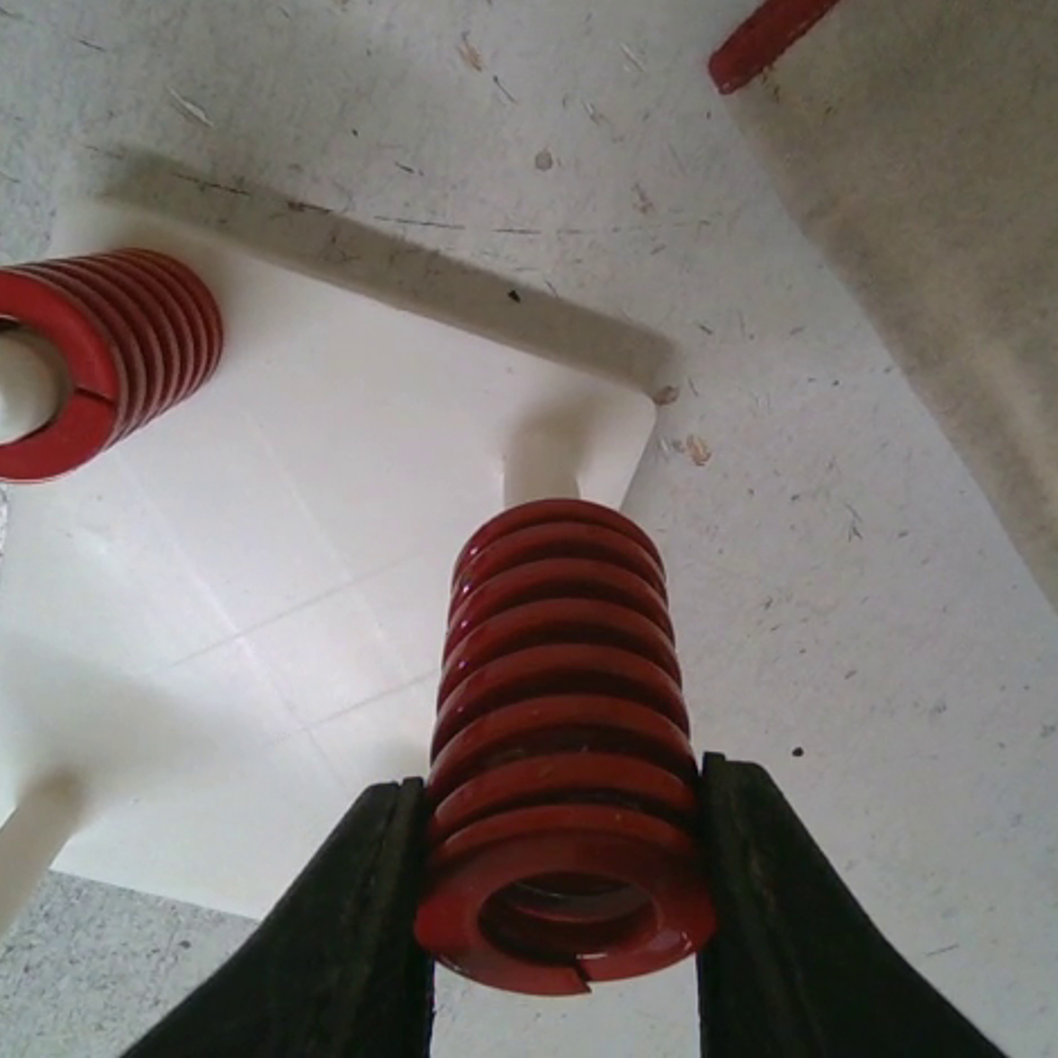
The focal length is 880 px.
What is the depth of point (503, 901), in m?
0.09
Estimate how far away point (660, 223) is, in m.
0.18
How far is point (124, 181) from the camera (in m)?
0.17
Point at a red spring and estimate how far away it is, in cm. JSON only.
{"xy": [516, 831], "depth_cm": 7.7}
